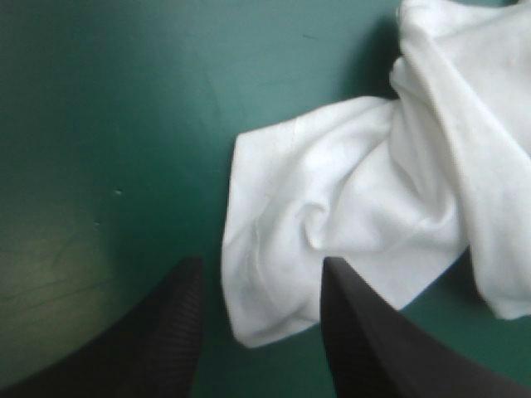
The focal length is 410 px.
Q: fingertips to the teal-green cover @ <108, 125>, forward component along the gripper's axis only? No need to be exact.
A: Around 3cm forward.
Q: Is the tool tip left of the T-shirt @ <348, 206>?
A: yes
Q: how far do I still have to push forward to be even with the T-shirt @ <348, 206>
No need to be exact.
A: Looks like 2cm.
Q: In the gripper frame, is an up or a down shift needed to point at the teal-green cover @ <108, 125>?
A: It's up in the gripper's frame.
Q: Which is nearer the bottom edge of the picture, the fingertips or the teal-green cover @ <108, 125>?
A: The fingertips are closer to the bottom edge than the teal-green cover @ <108, 125>.
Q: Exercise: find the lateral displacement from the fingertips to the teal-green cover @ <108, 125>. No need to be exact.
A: 5cm to the left, roughly.
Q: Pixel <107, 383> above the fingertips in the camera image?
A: No.
